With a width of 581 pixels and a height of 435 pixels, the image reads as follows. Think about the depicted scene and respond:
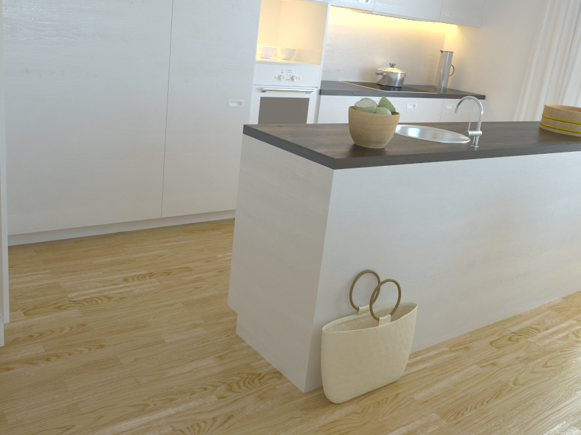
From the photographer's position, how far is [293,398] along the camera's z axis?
7.54 ft

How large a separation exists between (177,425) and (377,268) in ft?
3.11

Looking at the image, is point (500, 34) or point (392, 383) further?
point (500, 34)

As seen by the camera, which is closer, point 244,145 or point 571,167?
point 244,145

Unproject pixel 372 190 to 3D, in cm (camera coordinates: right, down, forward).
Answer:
(31, -10, 221)

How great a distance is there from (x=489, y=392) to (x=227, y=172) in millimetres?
2205

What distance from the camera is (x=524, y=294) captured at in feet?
10.5

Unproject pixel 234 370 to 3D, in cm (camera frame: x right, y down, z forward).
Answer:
(-23, 62, 244)

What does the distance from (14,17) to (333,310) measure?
7.03 ft

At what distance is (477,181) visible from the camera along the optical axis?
2.60 m

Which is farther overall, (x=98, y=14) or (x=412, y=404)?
(x=98, y=14)

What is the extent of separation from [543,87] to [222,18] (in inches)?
112

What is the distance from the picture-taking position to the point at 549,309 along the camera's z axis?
3335mm

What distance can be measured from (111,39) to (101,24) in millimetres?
95

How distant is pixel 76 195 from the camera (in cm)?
339

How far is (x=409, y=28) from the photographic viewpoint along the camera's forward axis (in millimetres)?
5368

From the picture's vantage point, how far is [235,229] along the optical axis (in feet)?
8.62

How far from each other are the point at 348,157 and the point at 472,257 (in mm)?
1031

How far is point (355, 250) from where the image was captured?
88.9 inches

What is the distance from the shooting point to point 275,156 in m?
2.33

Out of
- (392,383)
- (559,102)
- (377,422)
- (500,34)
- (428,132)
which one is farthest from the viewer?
(500,34)

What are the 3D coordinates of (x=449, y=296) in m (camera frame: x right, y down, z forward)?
(0.75, 0.37, 2.76)

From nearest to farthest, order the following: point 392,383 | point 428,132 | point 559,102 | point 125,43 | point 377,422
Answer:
point 377,422, point 392,383, point 428,132, point 125,43, point 559,102
